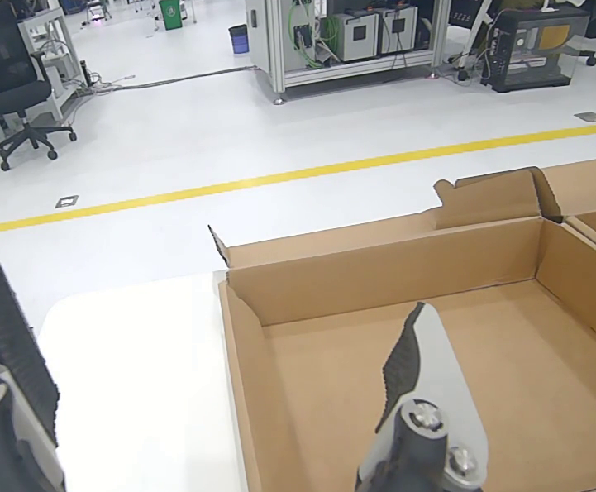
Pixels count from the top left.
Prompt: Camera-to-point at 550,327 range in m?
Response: around 0.40 m

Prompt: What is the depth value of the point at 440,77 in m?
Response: around 3.32 m

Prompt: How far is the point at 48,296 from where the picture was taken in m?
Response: around 1.55 m

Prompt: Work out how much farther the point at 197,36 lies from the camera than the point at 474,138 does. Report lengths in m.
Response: around 2.53 m

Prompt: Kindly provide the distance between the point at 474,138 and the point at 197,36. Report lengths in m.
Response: around 3.95 m

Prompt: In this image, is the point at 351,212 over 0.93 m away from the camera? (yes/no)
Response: yes

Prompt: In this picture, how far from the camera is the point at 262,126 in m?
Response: around 2.84 m

